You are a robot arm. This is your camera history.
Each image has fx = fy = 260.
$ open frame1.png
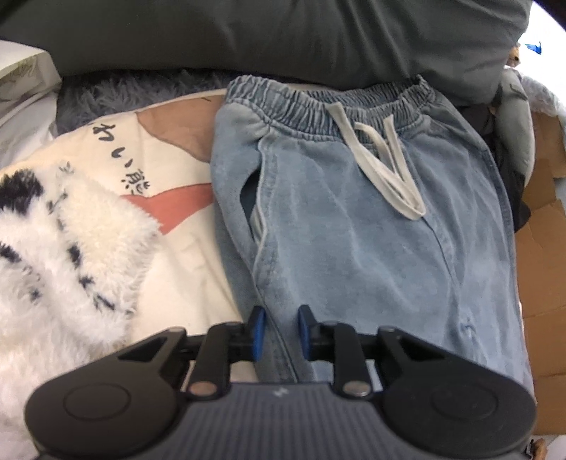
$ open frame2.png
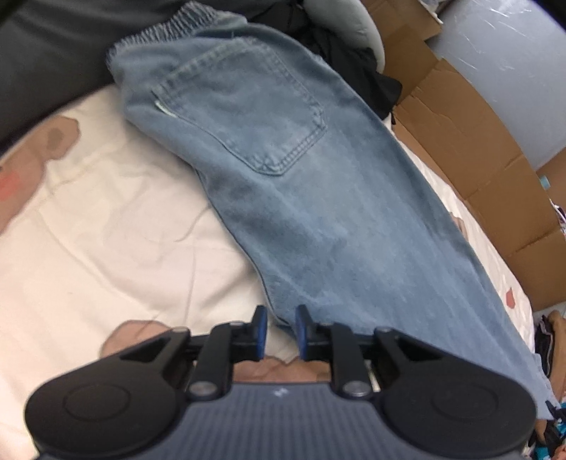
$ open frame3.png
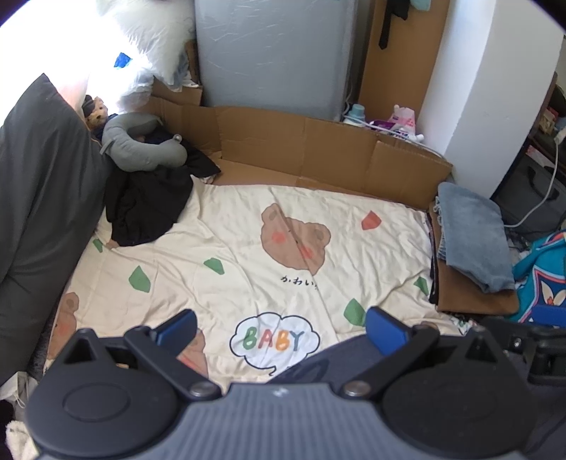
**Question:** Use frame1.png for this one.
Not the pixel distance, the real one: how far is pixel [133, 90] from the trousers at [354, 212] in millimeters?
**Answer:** 242 mm.

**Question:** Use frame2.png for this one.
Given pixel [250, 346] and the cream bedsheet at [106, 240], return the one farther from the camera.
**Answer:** The cream bedsheet at [106, 240].

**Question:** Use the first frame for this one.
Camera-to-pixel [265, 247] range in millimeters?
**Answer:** 148 mm.

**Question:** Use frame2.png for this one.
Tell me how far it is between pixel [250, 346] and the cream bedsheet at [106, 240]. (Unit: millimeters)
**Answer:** 141 mm.

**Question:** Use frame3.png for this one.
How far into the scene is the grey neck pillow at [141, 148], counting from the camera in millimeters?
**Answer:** 622 mm.

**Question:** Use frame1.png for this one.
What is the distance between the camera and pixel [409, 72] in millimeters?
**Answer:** 273 mm.

